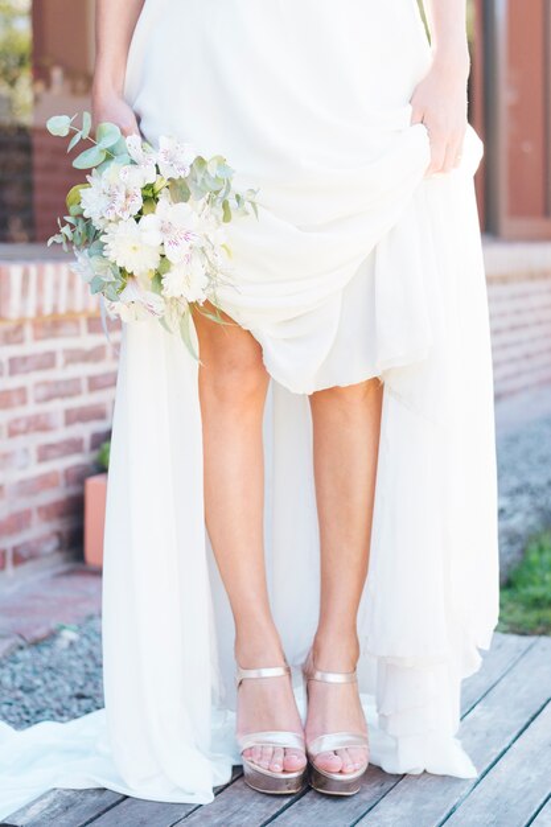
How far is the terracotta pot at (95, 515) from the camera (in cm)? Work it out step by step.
Opposite edges: (95, 475), (91, 567)
Real size ≈ 18.5 cm
Apparent size = √((95 − 91)² + (567 − 475)²) = 92 px
Focal length ≈ 2140 px
Distance from the camera = focal length × real size / apparent size = 2140 × 18.5 / 92 = 430.3 cm
